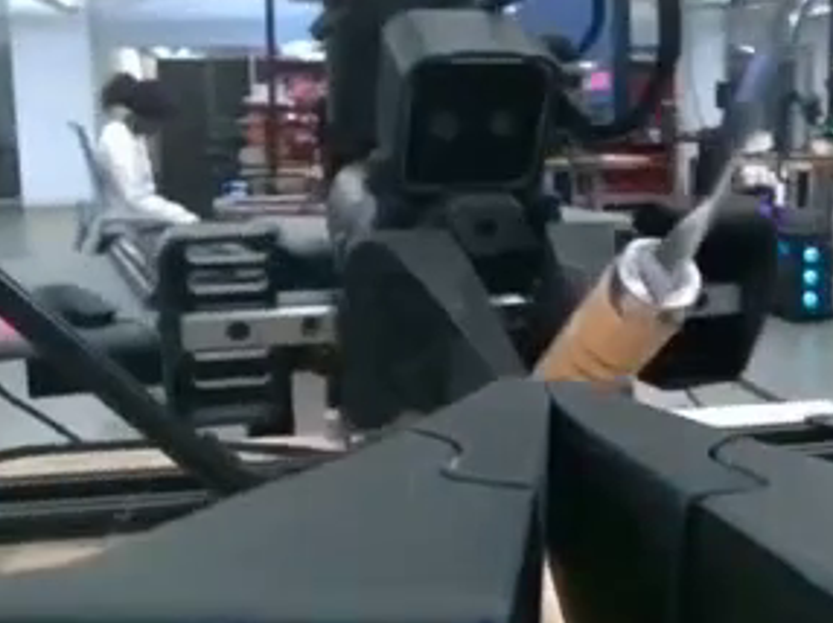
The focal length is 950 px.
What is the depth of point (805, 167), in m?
5.315
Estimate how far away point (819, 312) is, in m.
5.029
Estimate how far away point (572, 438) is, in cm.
8.6
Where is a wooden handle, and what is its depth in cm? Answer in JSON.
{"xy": [616, 330], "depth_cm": 17.4}
